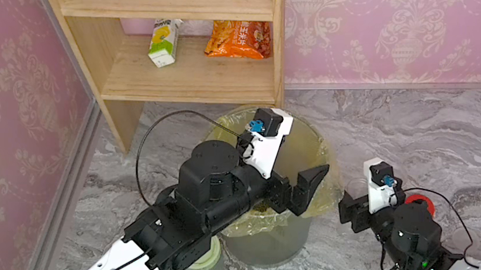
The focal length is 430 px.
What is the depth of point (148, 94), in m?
0.922
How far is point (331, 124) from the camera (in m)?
1.148
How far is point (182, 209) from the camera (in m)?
0.545
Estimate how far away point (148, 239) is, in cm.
50.5
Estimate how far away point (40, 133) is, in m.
1.007
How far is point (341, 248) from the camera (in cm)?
92.9
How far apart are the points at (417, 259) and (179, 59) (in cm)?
65.5
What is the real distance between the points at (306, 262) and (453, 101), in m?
0.624
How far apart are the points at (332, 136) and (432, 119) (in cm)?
27.9
